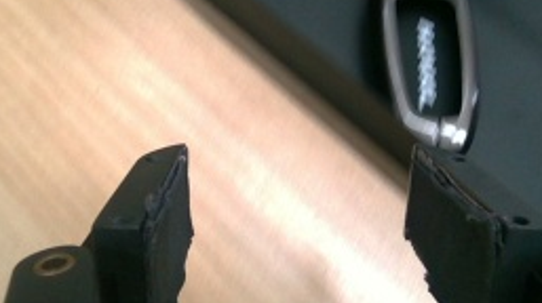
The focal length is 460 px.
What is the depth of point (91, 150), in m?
0.176
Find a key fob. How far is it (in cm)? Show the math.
Pixel: (418, 1)
Edge pixels: (384, 59), (471, 42)
Apparent size = √((471 − 384)² + (59 − 42)²) = 89 px
True size ≈ 3.6 cm
Depth = focal length × true size / apparent size = 460 × 3.6 / 89 = 18.6 cm
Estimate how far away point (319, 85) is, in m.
0.179
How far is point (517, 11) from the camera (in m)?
0.203
